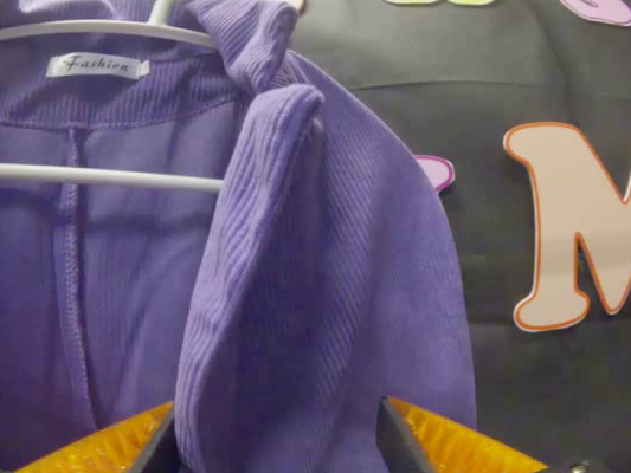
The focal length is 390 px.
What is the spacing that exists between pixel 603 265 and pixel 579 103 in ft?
0.867

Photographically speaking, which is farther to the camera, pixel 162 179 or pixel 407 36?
pixel 407 36

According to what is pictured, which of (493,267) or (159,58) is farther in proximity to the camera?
(493,267)

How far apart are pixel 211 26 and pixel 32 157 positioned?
10.5 centimetres

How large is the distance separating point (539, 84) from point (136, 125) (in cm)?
54.7

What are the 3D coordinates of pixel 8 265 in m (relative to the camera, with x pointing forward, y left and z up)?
(0.121, 0.129, -0.012)

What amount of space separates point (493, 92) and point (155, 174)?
502 millimetres

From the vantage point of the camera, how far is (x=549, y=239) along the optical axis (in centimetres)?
41.5

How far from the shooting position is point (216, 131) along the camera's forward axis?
168mm

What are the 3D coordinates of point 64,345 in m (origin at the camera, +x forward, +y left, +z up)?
(0.130, 0.107, -0.053)

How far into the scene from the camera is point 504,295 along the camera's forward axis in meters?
0.429

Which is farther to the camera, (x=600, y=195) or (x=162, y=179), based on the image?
(x=600, y=195)

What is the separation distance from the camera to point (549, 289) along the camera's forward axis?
41.1cm

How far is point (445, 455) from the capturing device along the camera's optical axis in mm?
93

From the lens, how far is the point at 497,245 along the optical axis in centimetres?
43.9

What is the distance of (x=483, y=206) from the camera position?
0.450 m

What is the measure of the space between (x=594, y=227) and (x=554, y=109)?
19.5 cm

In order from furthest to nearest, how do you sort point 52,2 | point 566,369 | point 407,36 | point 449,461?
point 407,36, point 566,369, point 52,2, point 449,461

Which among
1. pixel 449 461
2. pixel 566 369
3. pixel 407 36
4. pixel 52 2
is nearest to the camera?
pixel 449 461

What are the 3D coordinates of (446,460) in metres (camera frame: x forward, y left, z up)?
(0.090, -0.042, -0.075)

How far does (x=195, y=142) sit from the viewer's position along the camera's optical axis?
0.164 metres

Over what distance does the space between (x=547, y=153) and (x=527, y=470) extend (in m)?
0.464

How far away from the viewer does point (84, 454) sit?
0.081 metres
